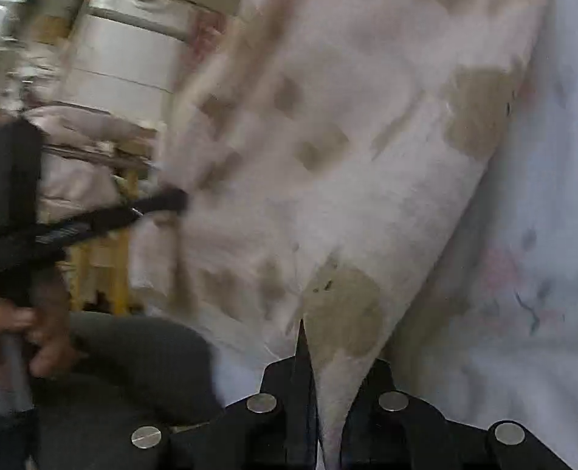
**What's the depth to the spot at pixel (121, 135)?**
1674 millimetres

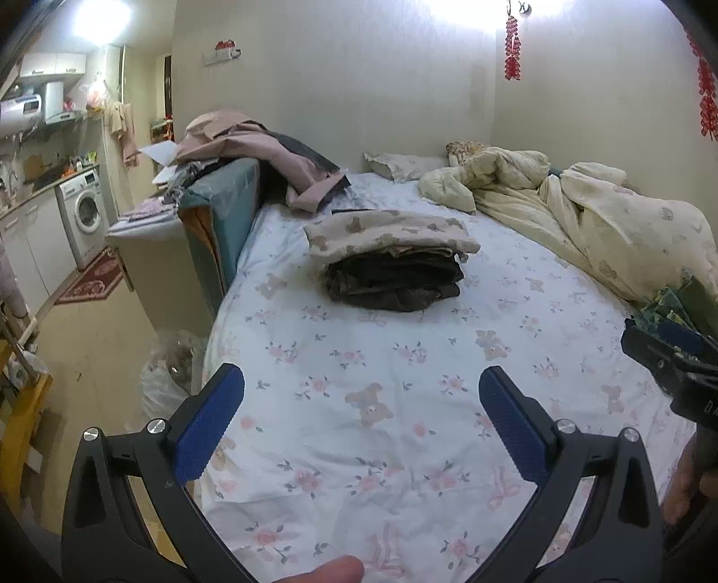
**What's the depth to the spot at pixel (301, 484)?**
233 millimetres

